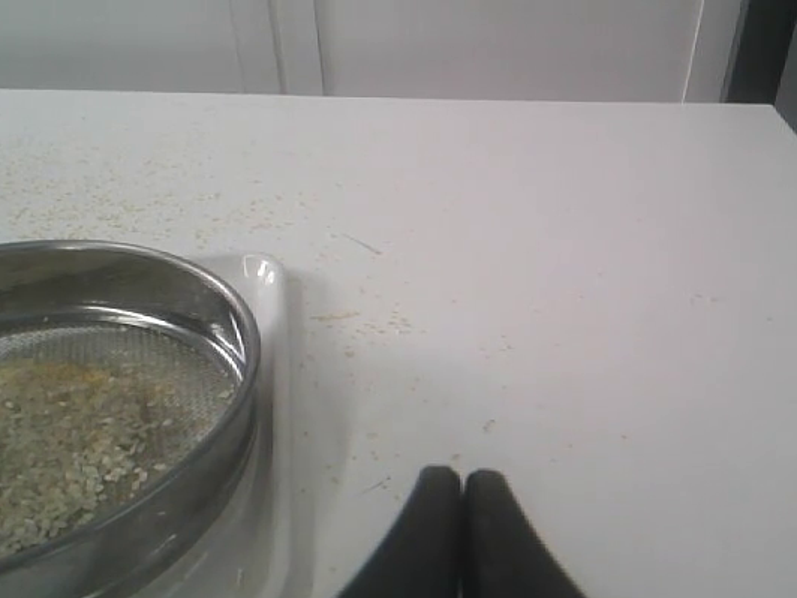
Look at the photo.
the sieve at (208, 451) left-right relation to gripper: left
left/right shift for the tray at (277, 495): 78mm left
approach-axis distance from the gripper tips to the sieve at (208, 451): 148mm
